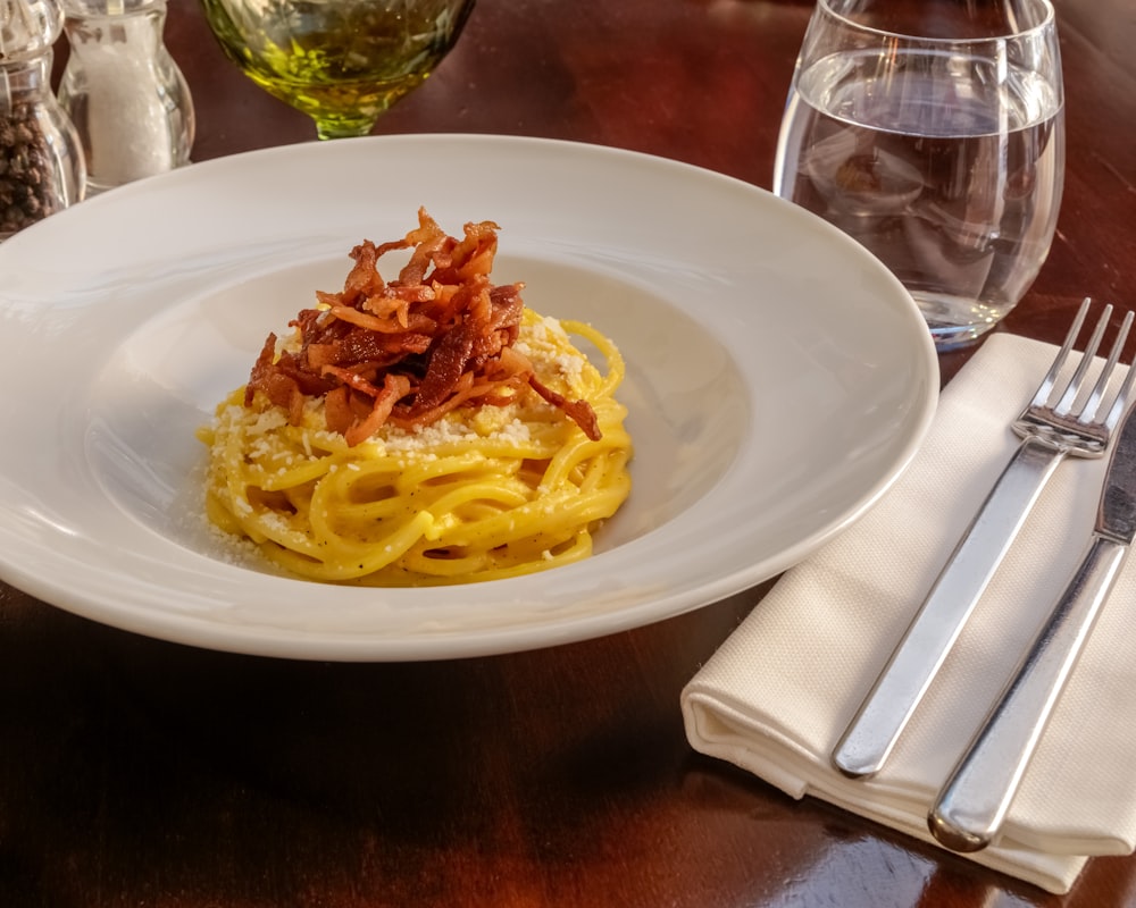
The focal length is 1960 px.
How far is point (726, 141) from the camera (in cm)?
76.4
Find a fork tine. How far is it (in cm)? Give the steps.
Location: (1083, 364)
Opposite edges: (1059, 415), (1111, 304)
Span in pixels = sqrt((1111 - 1059)^2 + (415 - 304)^2) = 123 px
Actual span: about 3.7 cm
Distance from the camera = focal length * actual span / span in pixels = 1960 * 3.7 / 123 = 59.0 cm
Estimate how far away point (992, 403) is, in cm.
58.2
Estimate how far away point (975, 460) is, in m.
0.557
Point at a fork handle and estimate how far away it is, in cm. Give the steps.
Location: (945, 611)
Opposite edges: (845, 774), (1043, 443)
Span in pixels = sqrt((1043 - 845)^2 + (774 - 443)^2) = 386 px
Actual span: about 9.6 cm
Distance from the camera = focal length * actual span / span in pixels = 1960 * 9.6 / 386 = 48.7 cm
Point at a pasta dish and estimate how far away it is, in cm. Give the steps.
Location: (420, 428)
Opposite edges: (209, 462), (611, 397)
Span in pixels = sqrt((611 - 209)^2 + (462 - 397)^2) = 407 px
Actual span: about 11.5 cm
Distance from the camera = focal length * actual span / span in pixels = 1960 * 11.5 / 407 = 55.4 cm
